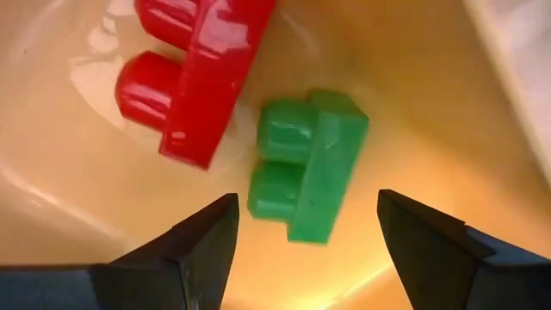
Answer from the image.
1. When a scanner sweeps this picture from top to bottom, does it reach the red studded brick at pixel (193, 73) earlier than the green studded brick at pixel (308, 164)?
Yes
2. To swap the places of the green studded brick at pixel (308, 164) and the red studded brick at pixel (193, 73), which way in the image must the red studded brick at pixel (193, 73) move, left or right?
Right
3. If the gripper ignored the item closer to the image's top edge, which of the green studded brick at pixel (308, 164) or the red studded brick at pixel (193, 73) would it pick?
The green studded brick
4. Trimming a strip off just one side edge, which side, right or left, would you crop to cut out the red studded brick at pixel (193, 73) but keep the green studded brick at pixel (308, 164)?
Left
